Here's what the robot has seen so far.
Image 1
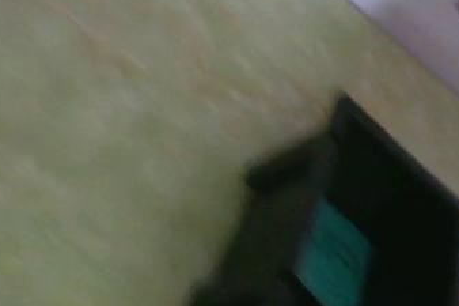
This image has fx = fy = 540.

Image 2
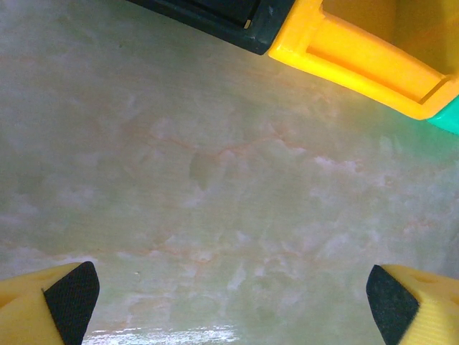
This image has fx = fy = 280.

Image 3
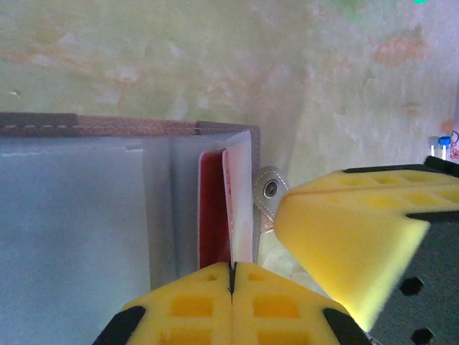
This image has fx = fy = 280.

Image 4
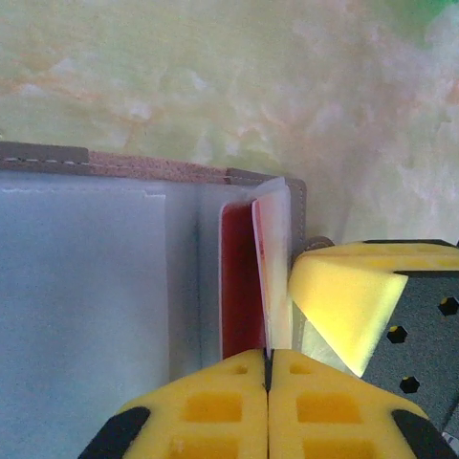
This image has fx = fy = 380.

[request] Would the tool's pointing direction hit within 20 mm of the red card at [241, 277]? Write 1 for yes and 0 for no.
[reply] 1
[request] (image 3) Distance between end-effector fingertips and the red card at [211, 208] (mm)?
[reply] From the fingertips, the distance to the red card at [211, 208] comes to 24 mm.
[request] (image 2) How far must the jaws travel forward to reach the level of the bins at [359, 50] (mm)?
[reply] The gripper's remaining advance to be level with the bins at [359, 50] is 91 mm.
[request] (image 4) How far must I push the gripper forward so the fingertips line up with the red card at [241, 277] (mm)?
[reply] Moving straight along its axis, the tool tip reaches the level of the red card at [241, 277] after 24 mm.
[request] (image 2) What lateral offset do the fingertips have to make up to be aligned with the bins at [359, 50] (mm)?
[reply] The TCP must translate sideways to align with the bins at [359, 50], by 65 mm right.
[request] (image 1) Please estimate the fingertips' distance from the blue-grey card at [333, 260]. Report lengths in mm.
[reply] The blue-grey card at [333, 260] sits 266 mm from the gripper's fingertips.
